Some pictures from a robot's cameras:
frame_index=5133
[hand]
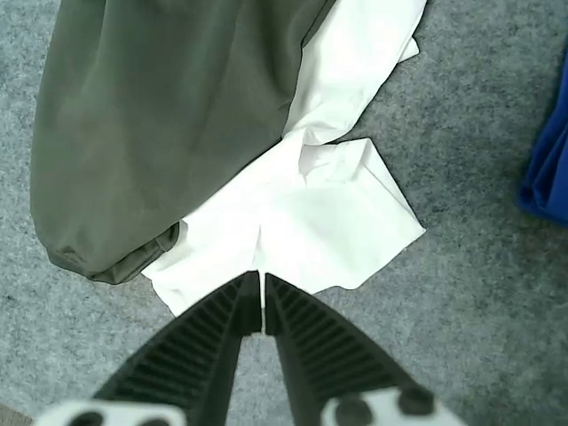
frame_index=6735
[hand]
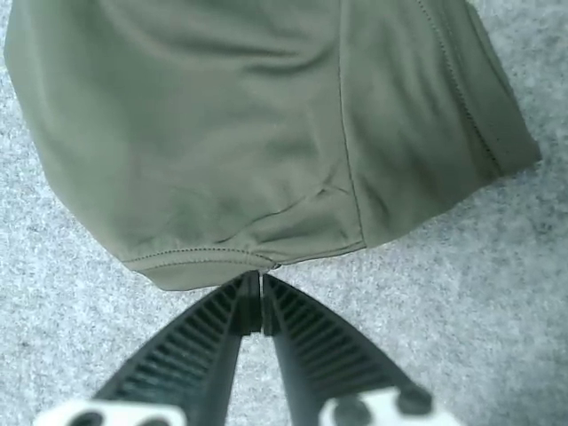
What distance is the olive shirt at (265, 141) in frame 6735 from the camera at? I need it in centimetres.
21.9 cm
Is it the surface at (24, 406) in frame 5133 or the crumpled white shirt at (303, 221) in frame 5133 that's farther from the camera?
the surface at (24, 406) in frame 5133
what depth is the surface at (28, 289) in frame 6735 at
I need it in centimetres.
27.6 cm
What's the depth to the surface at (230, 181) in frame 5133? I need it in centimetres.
23.1 cm
